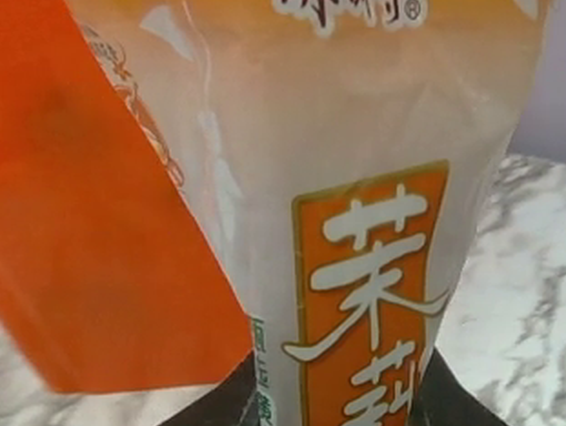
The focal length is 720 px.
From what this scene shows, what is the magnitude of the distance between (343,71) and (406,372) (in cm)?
4.2

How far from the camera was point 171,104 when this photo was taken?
0.083m

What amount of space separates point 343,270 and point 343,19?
0.091 feet

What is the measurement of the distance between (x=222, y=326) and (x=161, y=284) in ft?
0.188

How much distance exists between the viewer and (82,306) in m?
0.515

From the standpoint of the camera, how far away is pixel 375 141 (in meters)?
0.077

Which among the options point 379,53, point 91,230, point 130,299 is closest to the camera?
point 379,53

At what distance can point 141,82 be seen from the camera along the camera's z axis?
8.7cm

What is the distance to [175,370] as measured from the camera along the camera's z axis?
558 mm

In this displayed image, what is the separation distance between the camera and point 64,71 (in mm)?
398

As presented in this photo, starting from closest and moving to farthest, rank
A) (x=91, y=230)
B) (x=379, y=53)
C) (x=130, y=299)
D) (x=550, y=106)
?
(x=379, y=53) → (x=91, y=230) → (x=130, y=299) → (x=550, y=106)

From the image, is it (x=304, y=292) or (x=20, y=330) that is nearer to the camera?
(x=304, y=292)

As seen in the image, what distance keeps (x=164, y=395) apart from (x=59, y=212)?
0.184 meters

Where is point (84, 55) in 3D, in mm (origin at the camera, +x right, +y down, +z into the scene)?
(-101, -81, 391)

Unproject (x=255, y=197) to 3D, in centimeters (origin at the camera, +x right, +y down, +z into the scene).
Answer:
(-0.3, -0.2, 7.9)

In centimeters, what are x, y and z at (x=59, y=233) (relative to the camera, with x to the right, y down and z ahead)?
(-14.0, 1.4, 47.3)

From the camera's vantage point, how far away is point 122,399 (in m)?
0.572

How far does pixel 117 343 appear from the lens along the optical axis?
539 millimetres

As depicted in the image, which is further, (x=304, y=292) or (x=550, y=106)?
(x=550, y=106)

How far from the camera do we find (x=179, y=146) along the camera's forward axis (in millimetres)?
86

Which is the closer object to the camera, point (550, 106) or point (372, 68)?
point (372, 68)

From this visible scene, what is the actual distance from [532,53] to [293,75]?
0.031 meters
